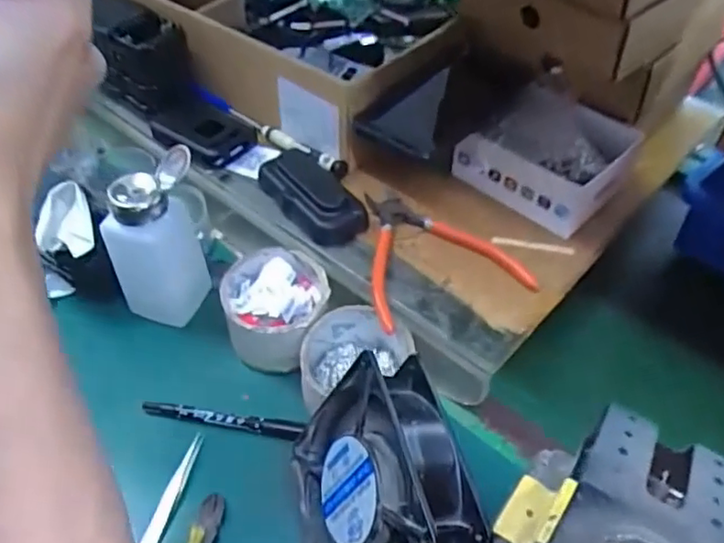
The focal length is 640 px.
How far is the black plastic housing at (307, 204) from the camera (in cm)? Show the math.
Edge pixels: (273, 159), (353, 239)
True span parallel to the image plane ≈ 9.6 cm
Span in pixels = sqrt((353 - 273)^2 + (239 - 159)^2) = 113 px
Distance from the camera = focal length * true span / span in pixels = 640 * 9.6 / 113 = 54.4 cm
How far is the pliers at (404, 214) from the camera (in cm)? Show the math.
Edge pixels: (371, 285), (538, 285)
True span parallel to the image plane ≈ 13.2 cm
Span in pixels = 538 - 371 = 167 px
Distance from the camera = focal length * true span / span in pixels = 640 * 13.2 / 167 = 50.6 cm
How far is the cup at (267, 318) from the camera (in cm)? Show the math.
Edge pixels: (274, 247), (274, 373)
True span parallel to the image plane ≈ 9.9 cm
Span in pixels = 373 - 247 = 126 px
Distance from the camera = focal length * true span / span in pixels = 640 * 9.9 / 126 = 50.3 cm
